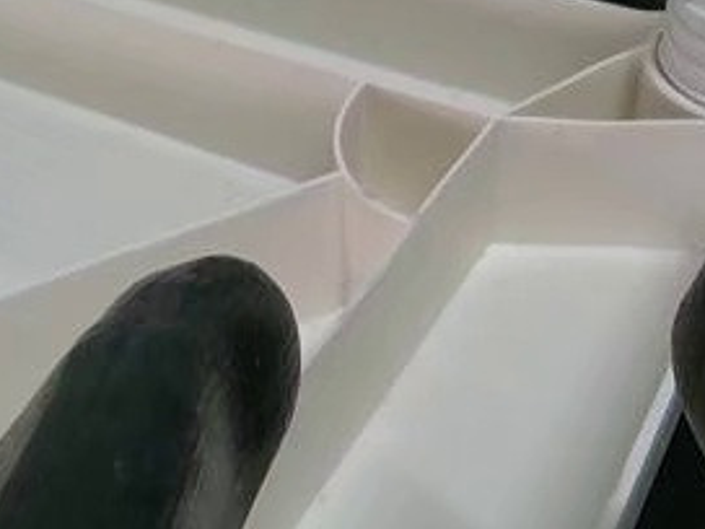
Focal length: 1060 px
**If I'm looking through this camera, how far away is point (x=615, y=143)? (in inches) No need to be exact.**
The depth is 8 inches.

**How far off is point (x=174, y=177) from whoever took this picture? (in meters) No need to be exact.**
0.25 meters or so.

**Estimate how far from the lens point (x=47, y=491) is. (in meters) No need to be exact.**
That's 0.06 meters.

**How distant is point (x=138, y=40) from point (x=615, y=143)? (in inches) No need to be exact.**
It comes to 5 inches.

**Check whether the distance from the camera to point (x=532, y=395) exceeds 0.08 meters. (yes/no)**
Yes.

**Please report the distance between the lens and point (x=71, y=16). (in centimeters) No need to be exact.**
26 centimeters.

